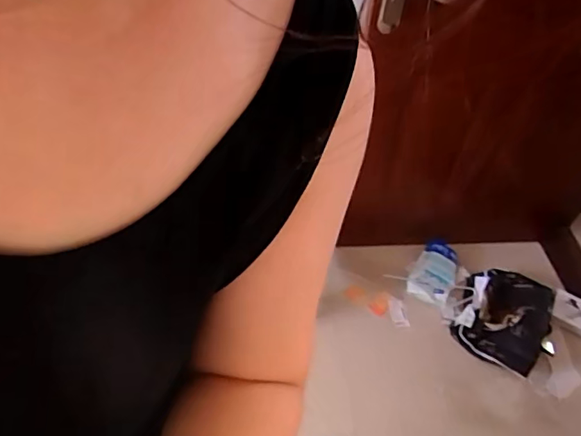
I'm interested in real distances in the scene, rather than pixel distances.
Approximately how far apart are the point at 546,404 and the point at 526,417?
0.267ft

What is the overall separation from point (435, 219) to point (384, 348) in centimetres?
73.1

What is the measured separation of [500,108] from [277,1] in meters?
1.360

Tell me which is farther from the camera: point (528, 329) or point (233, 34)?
point (528, 329)

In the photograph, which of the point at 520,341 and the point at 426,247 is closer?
the point at 520,341

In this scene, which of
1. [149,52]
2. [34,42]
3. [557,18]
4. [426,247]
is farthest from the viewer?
[426,247]

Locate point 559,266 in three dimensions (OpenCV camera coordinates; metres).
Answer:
(0.967, 0.173, 1.820)

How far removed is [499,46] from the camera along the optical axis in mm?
1458

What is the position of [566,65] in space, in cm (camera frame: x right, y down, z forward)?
(74.0, -40.9, 135.2)

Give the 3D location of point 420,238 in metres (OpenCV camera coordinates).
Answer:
(0.544, 0.086, 2.101)

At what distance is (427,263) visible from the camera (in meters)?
1.732

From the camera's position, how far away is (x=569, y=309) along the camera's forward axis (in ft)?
5.474

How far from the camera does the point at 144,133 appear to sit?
0.631ft

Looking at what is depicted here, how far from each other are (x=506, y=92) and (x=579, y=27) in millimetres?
225

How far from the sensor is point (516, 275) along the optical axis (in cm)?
170.0

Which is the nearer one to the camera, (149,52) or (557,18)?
(149,52)

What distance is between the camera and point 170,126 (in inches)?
7.81

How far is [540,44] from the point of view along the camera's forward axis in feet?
4.524

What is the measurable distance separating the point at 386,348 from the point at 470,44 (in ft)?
3.200

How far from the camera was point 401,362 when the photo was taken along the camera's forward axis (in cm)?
154.5

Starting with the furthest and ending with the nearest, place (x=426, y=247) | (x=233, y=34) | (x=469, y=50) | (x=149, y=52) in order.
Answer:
(x=426, y=247)
(x=469, y=50)
(x=233, y=34)
(x=149, y=52)

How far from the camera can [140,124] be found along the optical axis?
0.190 metres

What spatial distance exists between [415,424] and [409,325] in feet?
1.002
